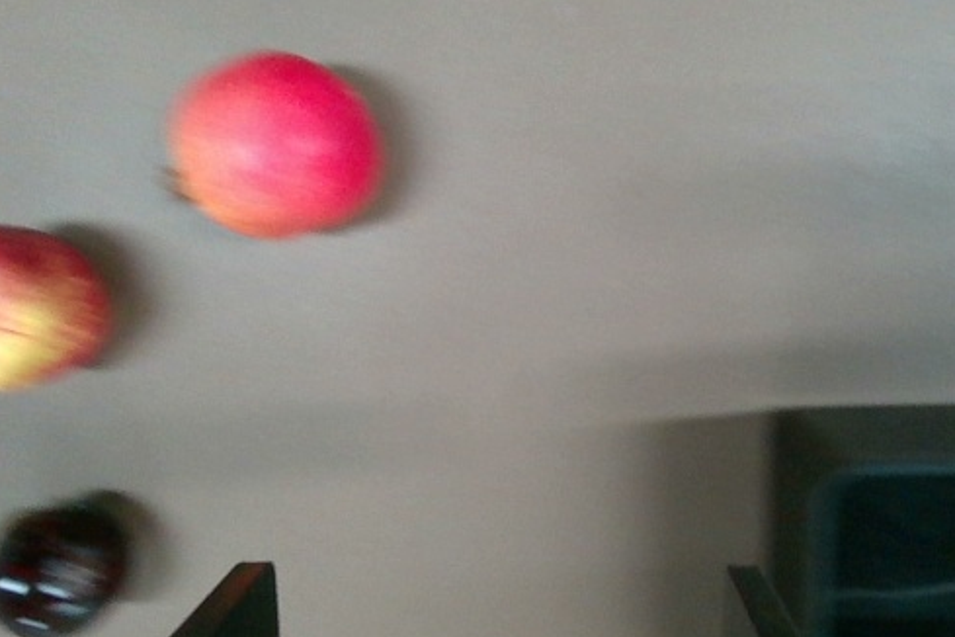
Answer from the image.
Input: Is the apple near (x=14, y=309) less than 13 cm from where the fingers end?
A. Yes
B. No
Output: B. No
